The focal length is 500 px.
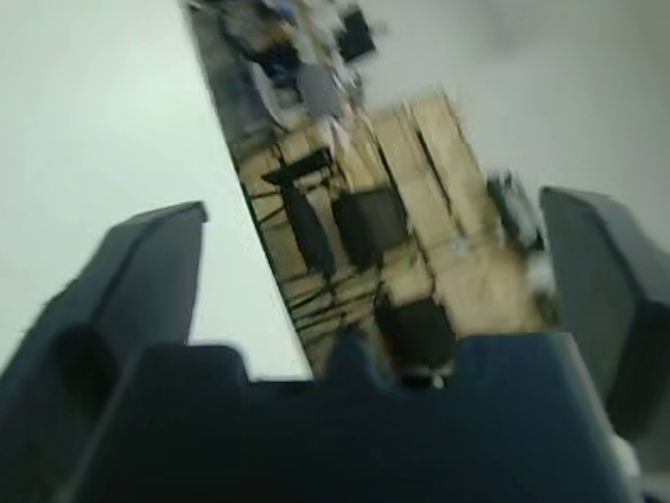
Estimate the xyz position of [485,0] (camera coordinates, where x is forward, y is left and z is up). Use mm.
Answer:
(4121, -1286, 2149)

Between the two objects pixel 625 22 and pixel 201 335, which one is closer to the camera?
pixel 201 335

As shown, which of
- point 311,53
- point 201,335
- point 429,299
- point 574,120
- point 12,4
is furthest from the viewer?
point 311,53

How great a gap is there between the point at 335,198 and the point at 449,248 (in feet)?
2.61

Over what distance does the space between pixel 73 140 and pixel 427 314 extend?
8.402 ft

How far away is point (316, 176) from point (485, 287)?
4.091 ft

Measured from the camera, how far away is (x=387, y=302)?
296.8 cm

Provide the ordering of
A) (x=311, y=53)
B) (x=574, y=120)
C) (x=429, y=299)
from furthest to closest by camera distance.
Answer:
(x=311, y=53) > (x=574, y=120) > (x=429, y=299)

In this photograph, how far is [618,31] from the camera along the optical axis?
3.16 meters

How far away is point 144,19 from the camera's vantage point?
22.40 inches

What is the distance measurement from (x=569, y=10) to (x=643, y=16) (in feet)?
1.90

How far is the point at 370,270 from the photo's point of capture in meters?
3.04

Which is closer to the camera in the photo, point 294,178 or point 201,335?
point 201,335

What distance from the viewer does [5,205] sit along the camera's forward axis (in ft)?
0.92

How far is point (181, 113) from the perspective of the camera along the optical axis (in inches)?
22.72

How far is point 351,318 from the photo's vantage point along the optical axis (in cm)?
299.7

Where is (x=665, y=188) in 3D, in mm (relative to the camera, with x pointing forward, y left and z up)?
(3112, -2147, 409)

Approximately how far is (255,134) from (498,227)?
1.64 metres

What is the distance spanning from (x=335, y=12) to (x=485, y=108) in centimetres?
184.9

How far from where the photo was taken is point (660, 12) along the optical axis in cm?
282.6

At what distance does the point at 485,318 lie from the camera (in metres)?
3.03

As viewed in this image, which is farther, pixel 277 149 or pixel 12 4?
pixel 277 149

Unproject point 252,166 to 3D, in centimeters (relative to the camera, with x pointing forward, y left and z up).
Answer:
(305.9, 50.2, 52.1)
